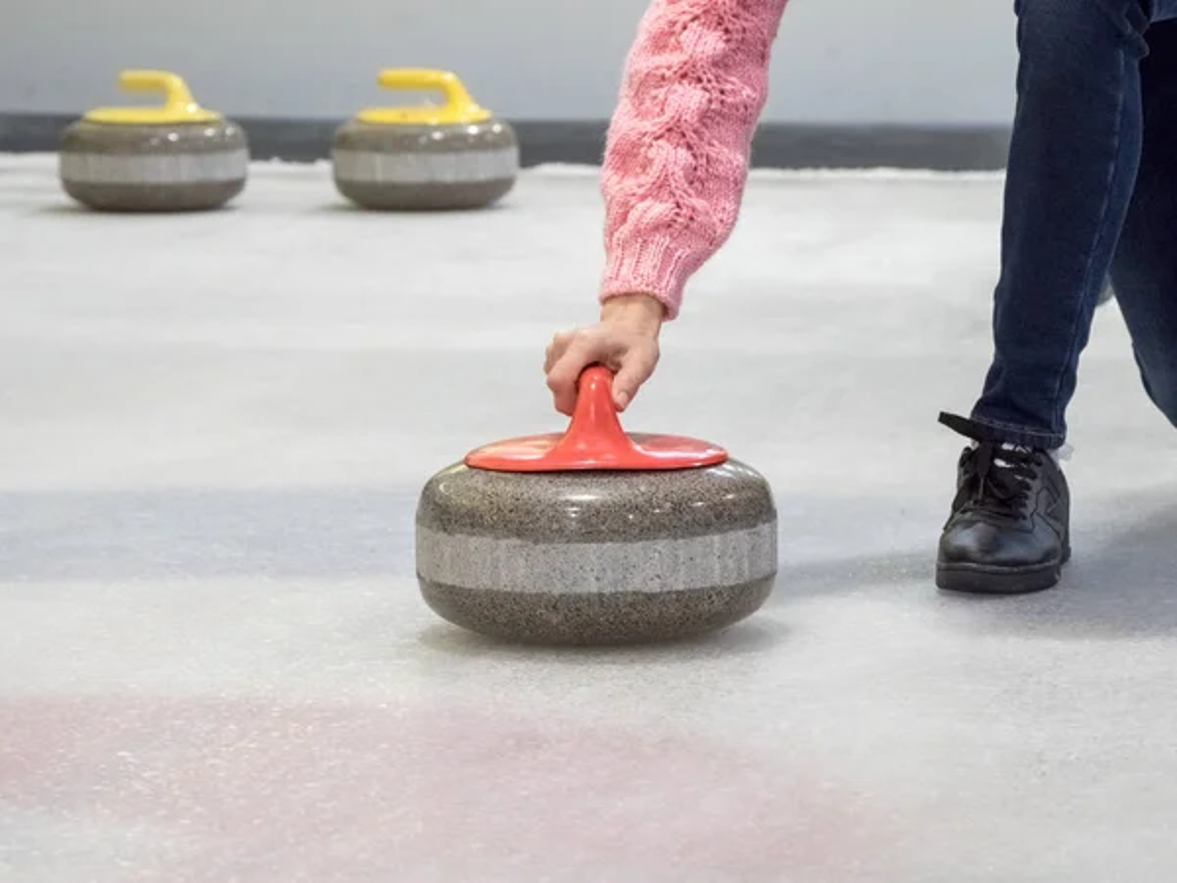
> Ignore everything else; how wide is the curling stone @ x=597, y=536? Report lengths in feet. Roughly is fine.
1 ft
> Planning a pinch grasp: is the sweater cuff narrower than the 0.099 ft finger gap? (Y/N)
N
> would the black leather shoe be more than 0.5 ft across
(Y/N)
N
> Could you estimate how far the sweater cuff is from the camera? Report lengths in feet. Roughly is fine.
9 ft
